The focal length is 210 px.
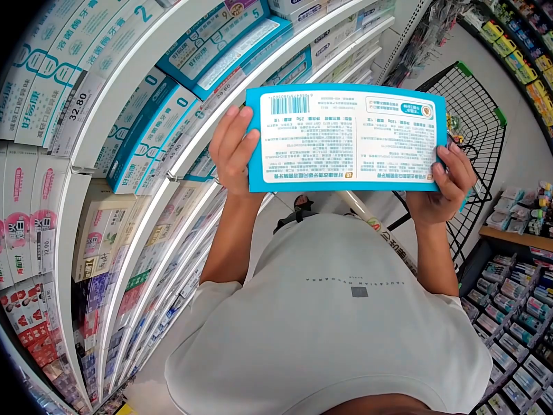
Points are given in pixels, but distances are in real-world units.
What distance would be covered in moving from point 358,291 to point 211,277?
0.771 feet

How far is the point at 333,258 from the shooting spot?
10.90 inches

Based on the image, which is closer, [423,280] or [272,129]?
[272,129]

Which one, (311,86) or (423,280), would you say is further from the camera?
(423,280)

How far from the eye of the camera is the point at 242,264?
1.160ft

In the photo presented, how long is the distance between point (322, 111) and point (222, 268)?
27.4cm

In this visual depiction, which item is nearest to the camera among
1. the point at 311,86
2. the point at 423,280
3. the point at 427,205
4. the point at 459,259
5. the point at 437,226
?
the point at 311,86

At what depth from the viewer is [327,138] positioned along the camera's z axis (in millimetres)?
193

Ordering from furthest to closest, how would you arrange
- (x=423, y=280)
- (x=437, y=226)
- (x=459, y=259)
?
(x=459, y=259) → (x=423, y=280) → (x=437, y=226)

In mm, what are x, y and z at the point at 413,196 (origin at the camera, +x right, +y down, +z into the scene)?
(176, -15, 233)

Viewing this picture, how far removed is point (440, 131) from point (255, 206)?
25.9 cm

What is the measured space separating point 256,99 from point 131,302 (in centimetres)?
81.9

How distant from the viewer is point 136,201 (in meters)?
0.347

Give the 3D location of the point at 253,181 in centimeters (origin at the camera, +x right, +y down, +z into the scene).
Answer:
(-2.3, -2.7, 21.7)

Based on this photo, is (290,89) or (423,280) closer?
(290,89)

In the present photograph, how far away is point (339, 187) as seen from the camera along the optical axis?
21.0cm

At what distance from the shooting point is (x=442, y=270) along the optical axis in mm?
260

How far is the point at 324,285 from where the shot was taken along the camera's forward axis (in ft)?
0.738

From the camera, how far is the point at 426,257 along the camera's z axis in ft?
0.886

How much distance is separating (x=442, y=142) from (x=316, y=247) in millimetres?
227

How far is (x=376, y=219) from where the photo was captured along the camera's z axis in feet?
1.348

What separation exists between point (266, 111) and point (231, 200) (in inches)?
5.92

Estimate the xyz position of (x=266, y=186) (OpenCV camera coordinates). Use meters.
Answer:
(-0.010, -0.021, 0.217)
